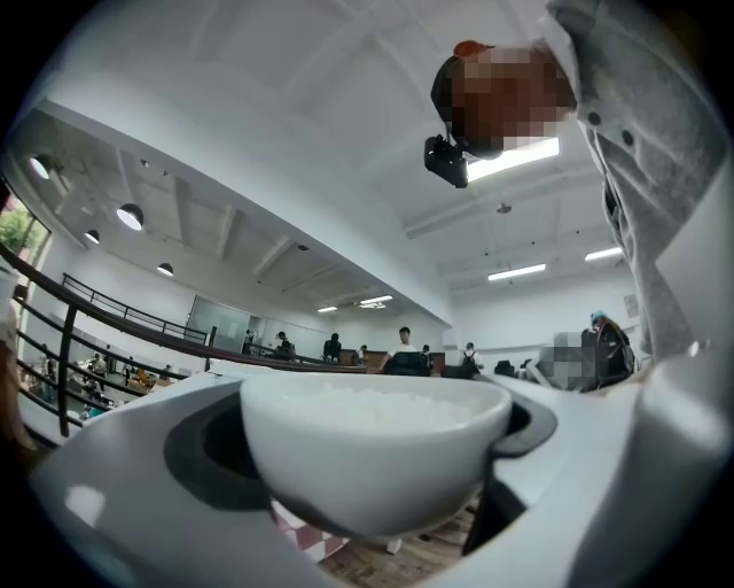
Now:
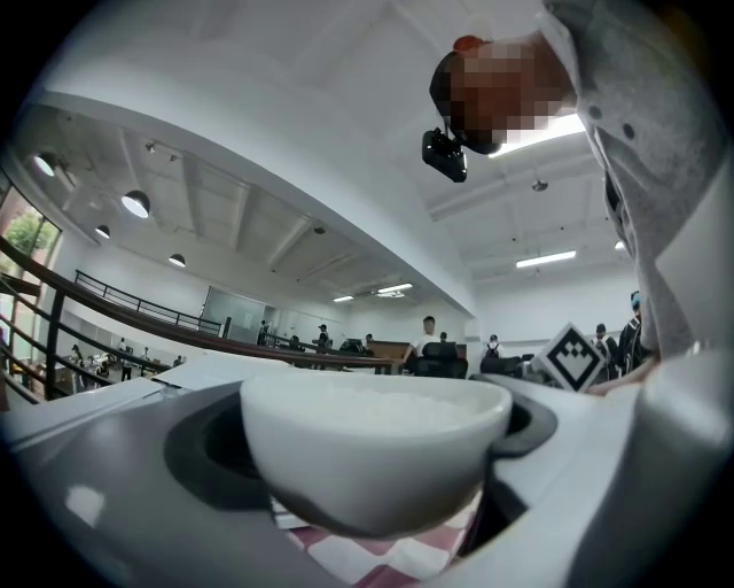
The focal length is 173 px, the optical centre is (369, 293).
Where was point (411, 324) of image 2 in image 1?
[388, 334]
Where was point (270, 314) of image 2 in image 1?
[255, 323]
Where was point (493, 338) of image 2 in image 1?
[470, 346]
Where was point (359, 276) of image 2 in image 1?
[342, 287]
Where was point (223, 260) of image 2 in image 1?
[209, 269]
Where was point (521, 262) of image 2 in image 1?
[493, 275]
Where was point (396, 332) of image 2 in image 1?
[376, 342]
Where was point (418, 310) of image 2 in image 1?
[398, 320]
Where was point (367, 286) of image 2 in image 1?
[350, 297]
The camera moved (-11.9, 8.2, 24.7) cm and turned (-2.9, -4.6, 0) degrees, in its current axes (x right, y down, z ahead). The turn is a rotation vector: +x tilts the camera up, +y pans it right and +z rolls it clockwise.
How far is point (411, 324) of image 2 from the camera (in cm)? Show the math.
Match in image 1: (388, 334)
Lens distortion: small
Without the rotation = (388, 334) rotated by (2.9, 4.6, 0) degrees = (402, 325)
Disparity in x = 402 - 411 = -9 px, too small to triangulate
Depth ≈ 558.6 cm
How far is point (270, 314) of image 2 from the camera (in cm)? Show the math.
Match in image 1: (255, 323)
Lens distortion: too large to triangulate
Depth ≈ 587.4 cm
